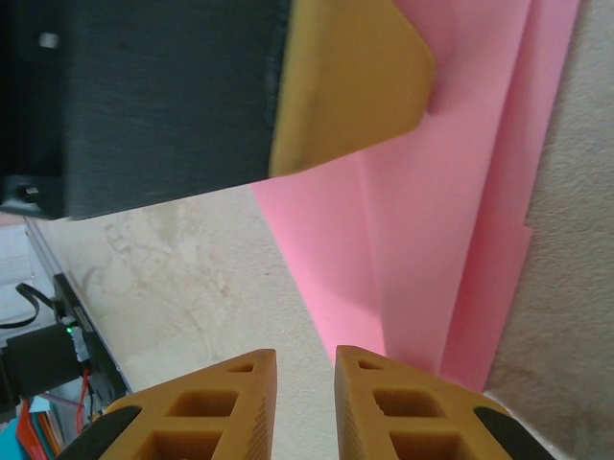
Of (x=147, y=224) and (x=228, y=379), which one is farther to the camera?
(x=147, y=224)

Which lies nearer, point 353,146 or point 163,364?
point 353,146

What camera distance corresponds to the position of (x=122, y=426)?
0.191 ft

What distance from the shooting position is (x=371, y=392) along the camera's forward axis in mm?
69

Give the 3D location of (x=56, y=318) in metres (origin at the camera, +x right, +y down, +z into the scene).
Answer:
(-0.297, 0.109, 0.447)

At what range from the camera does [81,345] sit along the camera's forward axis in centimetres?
38.5

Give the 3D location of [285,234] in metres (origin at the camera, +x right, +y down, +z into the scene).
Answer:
(-0.007, 0.002, 0.136)

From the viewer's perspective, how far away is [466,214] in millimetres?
86

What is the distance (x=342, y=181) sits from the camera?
112 mm

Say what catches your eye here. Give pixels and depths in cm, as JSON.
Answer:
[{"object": "layered paper", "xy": [451, 211], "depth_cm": 8.9}]

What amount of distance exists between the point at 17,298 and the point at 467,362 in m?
0.780

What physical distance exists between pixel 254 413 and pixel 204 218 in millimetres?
124

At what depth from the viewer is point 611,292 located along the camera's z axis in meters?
0.070

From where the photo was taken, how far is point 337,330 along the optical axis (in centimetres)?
12.6

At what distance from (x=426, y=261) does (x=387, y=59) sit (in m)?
0.052

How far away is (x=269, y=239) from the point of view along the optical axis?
0.143 m

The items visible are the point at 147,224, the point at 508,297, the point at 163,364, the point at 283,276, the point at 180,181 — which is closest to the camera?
the point at 180,181

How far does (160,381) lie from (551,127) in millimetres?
278
